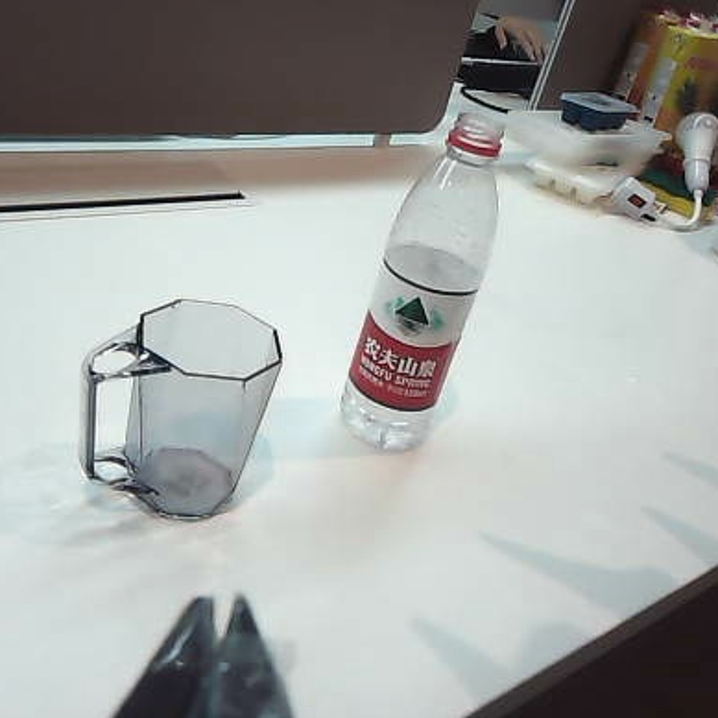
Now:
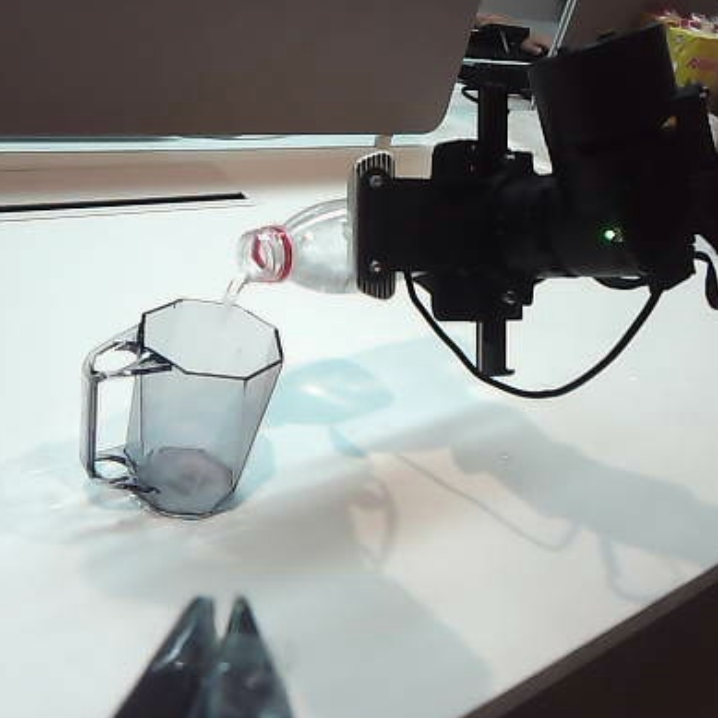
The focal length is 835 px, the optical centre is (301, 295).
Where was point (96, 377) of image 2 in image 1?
[95, 378]
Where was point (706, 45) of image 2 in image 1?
[705, 44]
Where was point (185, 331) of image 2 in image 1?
[184, 332]
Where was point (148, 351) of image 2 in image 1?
[147, 352]
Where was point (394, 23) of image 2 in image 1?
[392, 22]
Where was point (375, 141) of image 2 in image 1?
[374, 140]
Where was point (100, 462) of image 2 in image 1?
[99, 463]
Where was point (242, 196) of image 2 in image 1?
[241, 196]
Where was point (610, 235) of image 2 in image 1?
moved
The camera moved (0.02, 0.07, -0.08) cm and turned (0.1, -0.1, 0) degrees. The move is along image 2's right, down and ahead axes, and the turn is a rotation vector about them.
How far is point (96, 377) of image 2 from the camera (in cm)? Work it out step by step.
In image 1: (95, 378)
Lens distortion: small
With the camera's turn undone = (95, 378) rotated by (-0.1, 0.1, 0) degrees = (97, 379)
Shift in y = 379 − 377 = 2 px, too small to triangulate
Estimated depth ≈ 43.3 cm
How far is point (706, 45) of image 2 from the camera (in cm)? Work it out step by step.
In image 1: (705, 44)
Lens distortion: small
With the camera's turn undone = (705, 44) rotated by (-0.1, 0.1, 0) degrees = (707, 45)
Shift in x = 707 − 706 = 1 px, too small to triangulate
Estimated depth ≈ 120.8 cm
